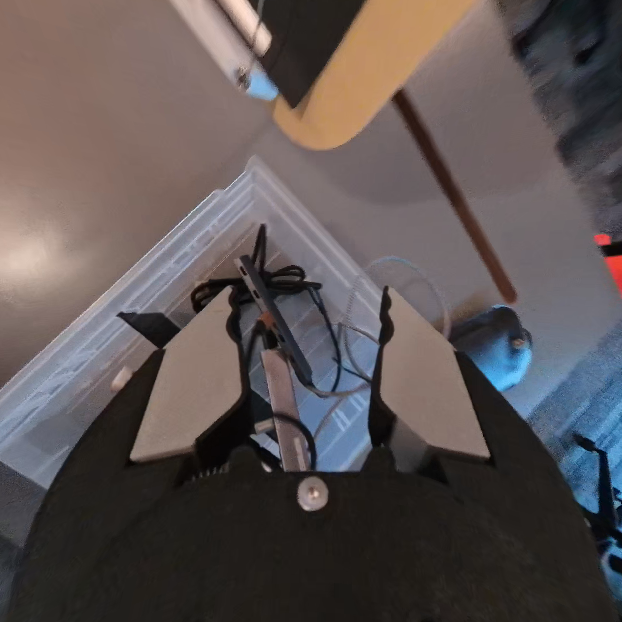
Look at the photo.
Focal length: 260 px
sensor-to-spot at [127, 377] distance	232 mm
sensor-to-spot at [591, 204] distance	1353 mm
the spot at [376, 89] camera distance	164 mm
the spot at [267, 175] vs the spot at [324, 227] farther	the spot at [324, 227]
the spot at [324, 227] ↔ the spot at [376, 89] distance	141 mm
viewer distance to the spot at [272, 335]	229 mm
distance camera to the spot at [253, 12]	169 mm
